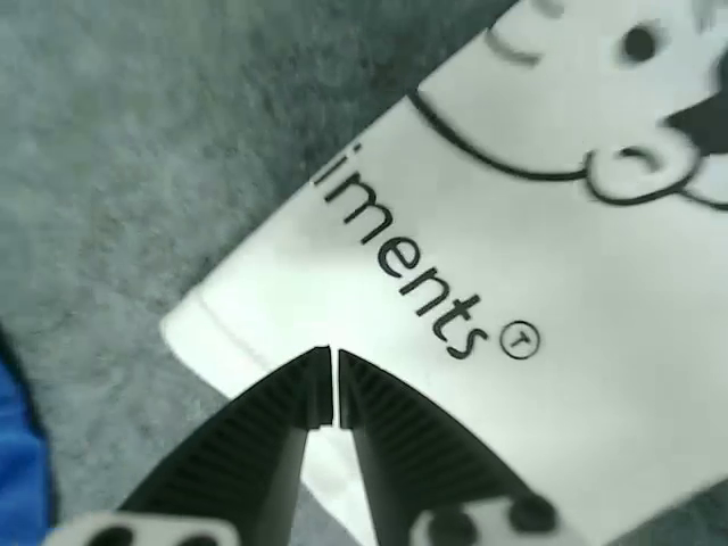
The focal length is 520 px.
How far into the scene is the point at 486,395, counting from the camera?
6.8 in
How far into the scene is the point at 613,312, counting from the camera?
6.4 in
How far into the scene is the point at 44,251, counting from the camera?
6.8 in
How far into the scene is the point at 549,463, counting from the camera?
7.1 in
